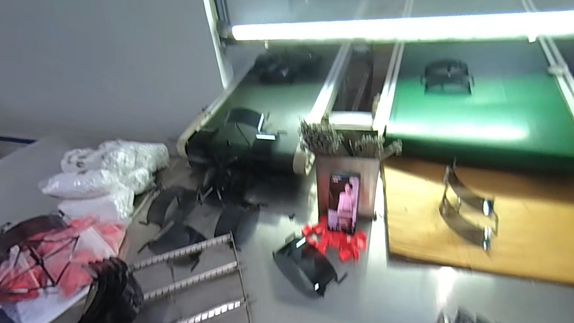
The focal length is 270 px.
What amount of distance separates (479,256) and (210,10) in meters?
1.17

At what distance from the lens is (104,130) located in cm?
158.5

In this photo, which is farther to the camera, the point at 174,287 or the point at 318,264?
the point at 318,264

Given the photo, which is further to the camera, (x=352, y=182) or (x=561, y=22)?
(x=561, y=22)

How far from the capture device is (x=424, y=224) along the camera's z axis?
0.68 m

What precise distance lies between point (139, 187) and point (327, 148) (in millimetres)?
647

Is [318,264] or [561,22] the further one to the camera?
[561,22]

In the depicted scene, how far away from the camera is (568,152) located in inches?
27.28

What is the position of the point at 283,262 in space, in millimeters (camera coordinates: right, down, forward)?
(-8, 250, 654)

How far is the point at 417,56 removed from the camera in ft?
3.73

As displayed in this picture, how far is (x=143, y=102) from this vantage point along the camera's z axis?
64.02 inches

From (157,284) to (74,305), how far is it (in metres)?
0.21

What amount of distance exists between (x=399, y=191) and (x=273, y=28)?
80.8 centimetres

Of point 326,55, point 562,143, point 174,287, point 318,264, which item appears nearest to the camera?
point 174,287

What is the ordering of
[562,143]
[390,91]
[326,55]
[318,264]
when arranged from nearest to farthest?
[318,264] → [562,143] → [390,91] → [326,55]

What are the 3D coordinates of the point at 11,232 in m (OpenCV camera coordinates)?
(-0.703, 0.182, 0.677)

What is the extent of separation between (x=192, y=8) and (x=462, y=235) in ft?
5.36

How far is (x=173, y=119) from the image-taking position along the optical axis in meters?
1.62

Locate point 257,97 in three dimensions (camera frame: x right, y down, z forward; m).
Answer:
(-0.124, -0.272, 1.121)

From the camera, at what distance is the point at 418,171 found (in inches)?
31.73

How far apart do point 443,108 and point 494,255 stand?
48.6cm

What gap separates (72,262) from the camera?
2.020 feet

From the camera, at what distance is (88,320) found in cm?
45.0
